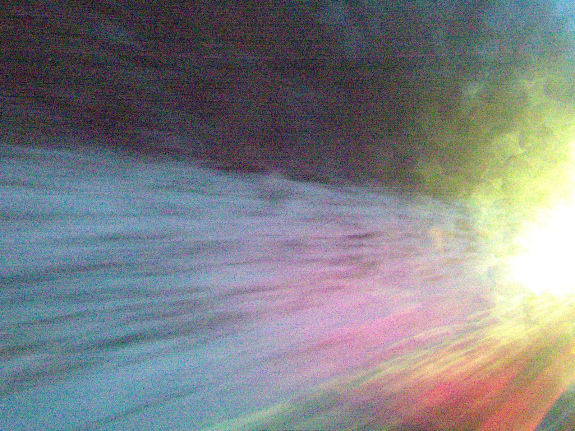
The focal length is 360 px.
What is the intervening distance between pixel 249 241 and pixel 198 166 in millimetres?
1884

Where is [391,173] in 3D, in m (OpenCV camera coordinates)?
(3.18, -1.22, 10.83)

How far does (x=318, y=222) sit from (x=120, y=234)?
330cm

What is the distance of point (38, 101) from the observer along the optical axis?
5.17 meters

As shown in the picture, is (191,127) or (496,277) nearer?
(191,127)

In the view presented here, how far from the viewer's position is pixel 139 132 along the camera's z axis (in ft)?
19.4

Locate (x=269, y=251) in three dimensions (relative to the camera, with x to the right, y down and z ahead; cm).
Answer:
(-26, 50, 506)

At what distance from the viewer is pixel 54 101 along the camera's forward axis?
4987mm

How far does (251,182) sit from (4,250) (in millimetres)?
3828

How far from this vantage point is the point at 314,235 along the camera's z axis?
5.93m

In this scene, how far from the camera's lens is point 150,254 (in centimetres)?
403

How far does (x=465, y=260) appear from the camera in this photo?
8.07 m

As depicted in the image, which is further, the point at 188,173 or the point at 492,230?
the point at 492,230

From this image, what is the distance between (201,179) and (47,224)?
2.39 m

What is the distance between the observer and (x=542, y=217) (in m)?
15.9

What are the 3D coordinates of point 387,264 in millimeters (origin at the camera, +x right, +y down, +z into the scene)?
(1784, 841, 6369)

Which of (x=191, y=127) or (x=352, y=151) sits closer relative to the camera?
(x=191, y=127)

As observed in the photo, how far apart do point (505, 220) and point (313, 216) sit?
348 inches

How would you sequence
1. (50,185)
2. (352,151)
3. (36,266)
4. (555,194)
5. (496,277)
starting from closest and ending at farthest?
1. (36,266)
2. (50,185)
3. (496,277)
4. (352,151)
5. (555,194)

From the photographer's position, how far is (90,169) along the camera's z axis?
15.8 ft

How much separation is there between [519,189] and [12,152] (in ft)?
73.9

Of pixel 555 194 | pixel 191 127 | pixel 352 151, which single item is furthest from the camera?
pixel 555 194

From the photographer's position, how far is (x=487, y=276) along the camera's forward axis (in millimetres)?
7645
